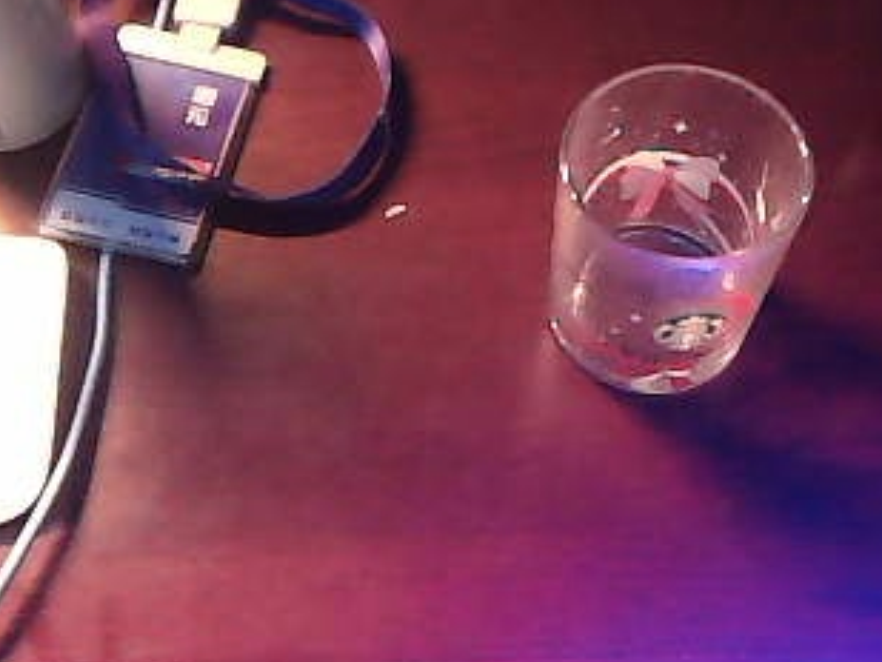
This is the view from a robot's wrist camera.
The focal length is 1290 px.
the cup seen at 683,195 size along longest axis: 11.2 cm
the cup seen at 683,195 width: 7.3 cm
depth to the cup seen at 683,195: 44.9 cm
